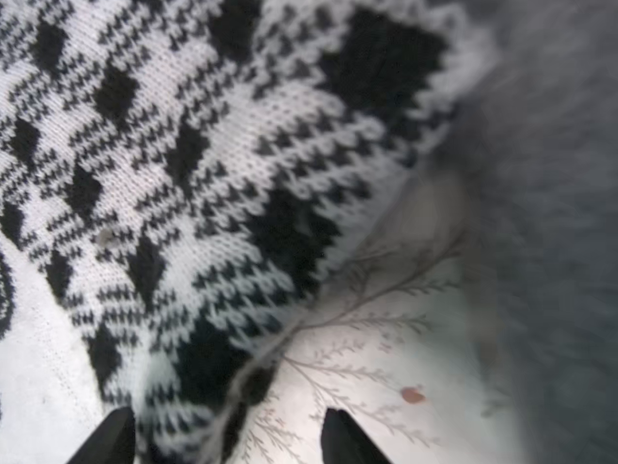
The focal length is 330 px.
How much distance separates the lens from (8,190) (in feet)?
0.421

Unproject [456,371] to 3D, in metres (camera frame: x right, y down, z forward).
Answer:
(0.047, 0.044, 0.124)

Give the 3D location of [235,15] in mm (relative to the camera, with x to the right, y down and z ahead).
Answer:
(-21, -55, 88)

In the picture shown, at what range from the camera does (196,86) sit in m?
0.094

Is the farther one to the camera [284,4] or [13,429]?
[13,429]

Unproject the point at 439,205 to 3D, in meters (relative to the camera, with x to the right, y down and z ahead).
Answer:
(0.041, -0.008, 0.121)

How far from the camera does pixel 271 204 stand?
0.256 ft

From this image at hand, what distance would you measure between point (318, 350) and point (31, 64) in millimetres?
163

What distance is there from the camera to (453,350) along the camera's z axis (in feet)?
0.406

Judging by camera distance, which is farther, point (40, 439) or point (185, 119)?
point (40, 439)

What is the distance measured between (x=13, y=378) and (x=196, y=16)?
185 millimetres

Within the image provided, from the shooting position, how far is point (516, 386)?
0.117 metres

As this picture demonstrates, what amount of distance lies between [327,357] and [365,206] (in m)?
0.083

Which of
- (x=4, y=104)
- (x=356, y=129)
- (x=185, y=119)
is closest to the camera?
(x=356, y=129)

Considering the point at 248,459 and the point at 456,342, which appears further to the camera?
the point at 248,459

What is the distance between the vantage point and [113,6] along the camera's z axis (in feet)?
0.339

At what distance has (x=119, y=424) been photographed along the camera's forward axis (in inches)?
2.95

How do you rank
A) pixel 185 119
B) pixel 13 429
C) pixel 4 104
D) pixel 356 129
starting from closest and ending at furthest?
pixel 356 129 → pixel 185 119 → pixel 4 104 → pixel 13 429

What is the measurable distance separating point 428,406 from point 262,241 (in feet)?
0.294

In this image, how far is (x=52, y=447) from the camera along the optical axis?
134mm

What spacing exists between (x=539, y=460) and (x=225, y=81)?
0.141 metres

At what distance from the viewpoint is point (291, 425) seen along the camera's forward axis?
5.77 inches

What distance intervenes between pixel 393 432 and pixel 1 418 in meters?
0.206
